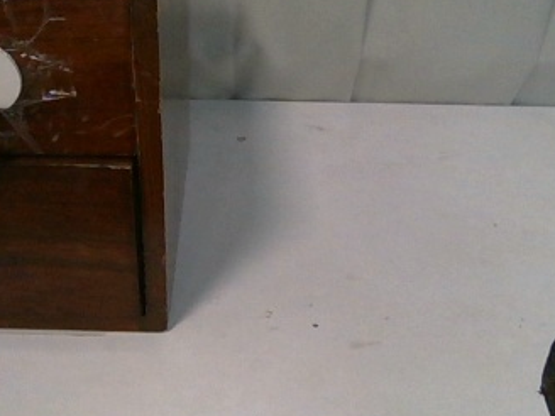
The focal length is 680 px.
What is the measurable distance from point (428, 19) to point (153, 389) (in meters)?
0.438

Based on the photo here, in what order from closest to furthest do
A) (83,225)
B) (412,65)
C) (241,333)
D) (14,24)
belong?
(14,24) < (83,225) < (241,333) < (412,65)

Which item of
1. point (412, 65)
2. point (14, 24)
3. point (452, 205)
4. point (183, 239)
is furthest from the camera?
point (412, 65)

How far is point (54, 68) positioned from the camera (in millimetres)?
297

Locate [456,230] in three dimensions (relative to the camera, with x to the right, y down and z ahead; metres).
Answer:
(0.129, 0.017, 0.512)

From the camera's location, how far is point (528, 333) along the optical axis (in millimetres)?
423

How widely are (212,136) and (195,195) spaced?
0.101 metres

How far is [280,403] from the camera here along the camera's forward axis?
35.8cm

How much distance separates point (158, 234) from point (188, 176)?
0.204m

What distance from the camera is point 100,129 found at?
0.314 metres

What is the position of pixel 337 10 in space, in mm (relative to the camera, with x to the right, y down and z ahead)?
(53, -180, 622)

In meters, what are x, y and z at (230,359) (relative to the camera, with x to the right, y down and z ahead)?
(-0.027, 0.085, 0.380)

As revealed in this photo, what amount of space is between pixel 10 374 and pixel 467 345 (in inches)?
10.28

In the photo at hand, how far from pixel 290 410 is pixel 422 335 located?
0.336 ft

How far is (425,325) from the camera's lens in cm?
42.0

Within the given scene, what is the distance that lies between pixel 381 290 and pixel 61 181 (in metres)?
0.223

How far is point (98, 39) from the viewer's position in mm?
291

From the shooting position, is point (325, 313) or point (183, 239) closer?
point (325, 313)

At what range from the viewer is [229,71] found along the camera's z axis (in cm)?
65.4

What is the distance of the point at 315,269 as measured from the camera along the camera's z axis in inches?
18.07

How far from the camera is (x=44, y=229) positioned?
33.9cm

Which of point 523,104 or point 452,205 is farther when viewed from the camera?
point 523,104

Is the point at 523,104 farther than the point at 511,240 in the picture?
Yes
